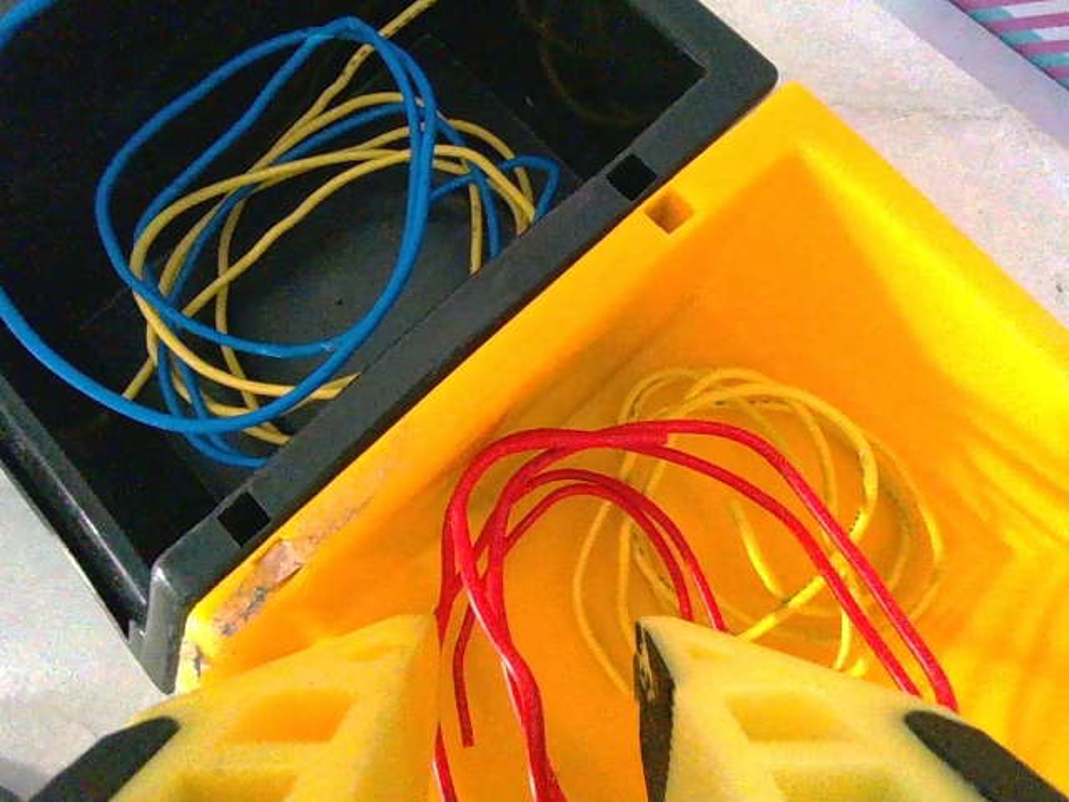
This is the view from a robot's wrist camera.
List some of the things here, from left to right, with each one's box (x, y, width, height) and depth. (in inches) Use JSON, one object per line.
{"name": "black plastic bin", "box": [0, 0, 775, 688], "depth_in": 5.7}
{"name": "blue cable", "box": [0, 18, 501, 450], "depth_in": 4.8}
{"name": "yellow cable", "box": [124, 0, 412, 444], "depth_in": 7.4}
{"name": "yellow plastic bin", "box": [180, 87, 889, 713], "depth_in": 5.2}
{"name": "red cable", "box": [453, 470, 272, 277], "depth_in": 6.1}
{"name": "yellow cable", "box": [571, 369, 373, 324], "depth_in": 6.6}

